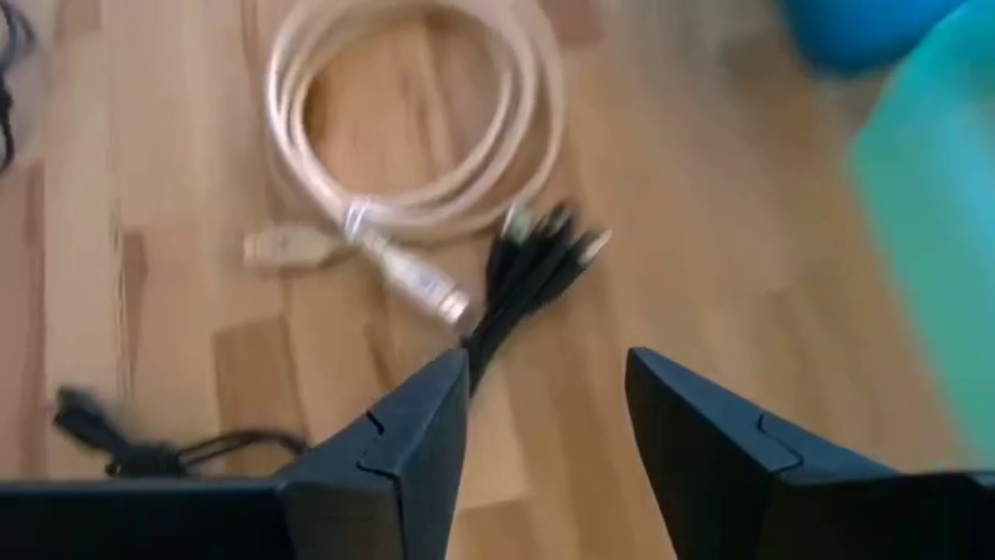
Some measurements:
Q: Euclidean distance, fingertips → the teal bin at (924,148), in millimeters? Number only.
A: 161
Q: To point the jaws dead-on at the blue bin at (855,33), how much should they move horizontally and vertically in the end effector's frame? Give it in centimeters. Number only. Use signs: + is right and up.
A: (12.5, 7.7)
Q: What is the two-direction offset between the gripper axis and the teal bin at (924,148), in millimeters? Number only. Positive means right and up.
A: (133, 38)
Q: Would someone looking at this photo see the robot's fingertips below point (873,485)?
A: no
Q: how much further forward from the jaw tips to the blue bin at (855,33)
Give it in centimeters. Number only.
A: 12.1
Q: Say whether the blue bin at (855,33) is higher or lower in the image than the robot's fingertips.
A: higher
